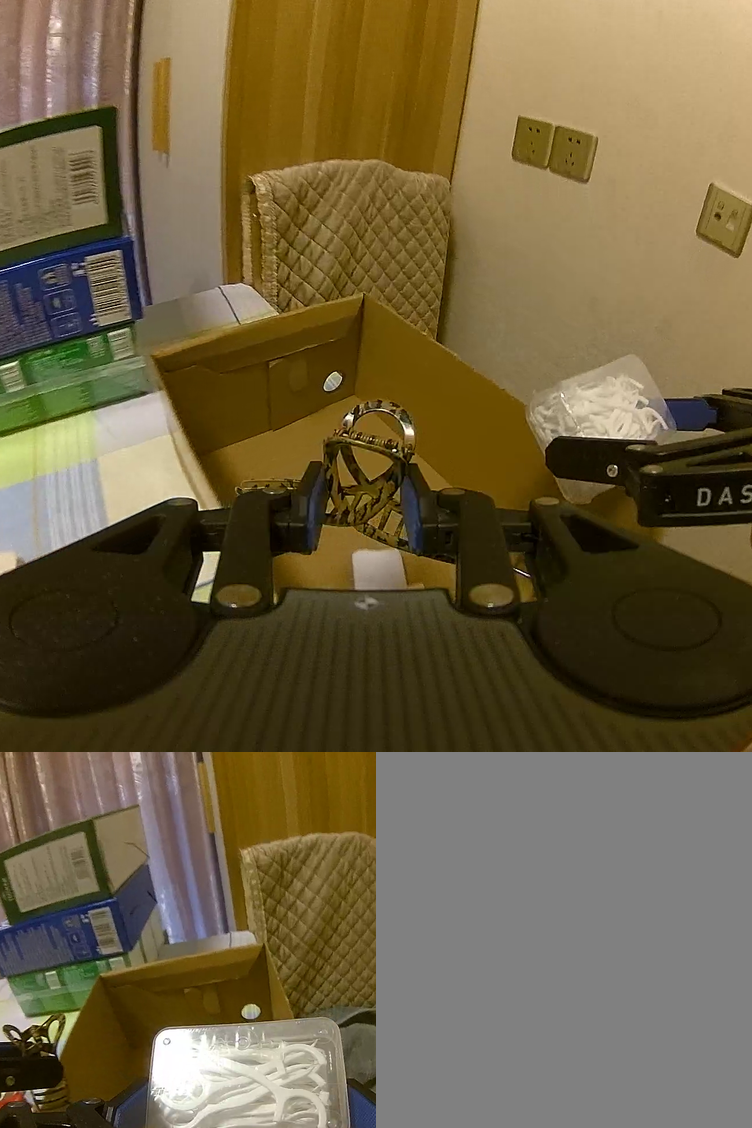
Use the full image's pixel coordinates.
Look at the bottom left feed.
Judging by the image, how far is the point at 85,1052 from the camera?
1.105 feet

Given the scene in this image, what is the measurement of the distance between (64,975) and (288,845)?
0.474 meters

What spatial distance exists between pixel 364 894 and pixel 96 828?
517 mm

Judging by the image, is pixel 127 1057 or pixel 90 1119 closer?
pixel 90 1119

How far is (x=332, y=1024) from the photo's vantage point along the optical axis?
11.9 centimetres

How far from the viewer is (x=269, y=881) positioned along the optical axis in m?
0.635

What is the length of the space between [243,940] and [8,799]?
4.480 ft

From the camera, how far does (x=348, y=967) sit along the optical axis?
0.676 m

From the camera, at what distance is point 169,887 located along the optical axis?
1590 millimetres

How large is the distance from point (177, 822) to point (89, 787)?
437mm

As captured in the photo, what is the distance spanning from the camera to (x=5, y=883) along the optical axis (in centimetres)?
50.6

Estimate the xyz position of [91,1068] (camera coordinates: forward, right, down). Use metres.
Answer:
(0.337, -0.107, 0.131)

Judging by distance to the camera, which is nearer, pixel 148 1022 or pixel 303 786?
pixel 148 1022

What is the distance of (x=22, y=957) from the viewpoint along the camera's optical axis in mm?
561

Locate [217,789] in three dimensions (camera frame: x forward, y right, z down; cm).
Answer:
(62.6, 4.6, -29.7)

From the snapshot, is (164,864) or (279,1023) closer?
(279,1023)

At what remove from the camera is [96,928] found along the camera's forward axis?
0.525 m

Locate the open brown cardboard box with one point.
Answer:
(175, 1000)
